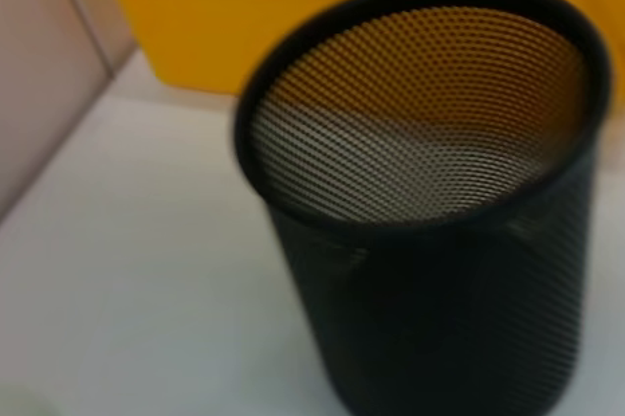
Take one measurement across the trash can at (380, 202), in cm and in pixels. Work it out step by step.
Physical size ≈ 7.7 cm
Edge pixels: (252, 186), (586, 229)
Size in the image = √((586 - 252)² + (229 - 186)²) = 337 px
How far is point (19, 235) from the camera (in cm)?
34.1
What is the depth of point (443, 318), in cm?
18.5
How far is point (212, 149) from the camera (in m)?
0.346
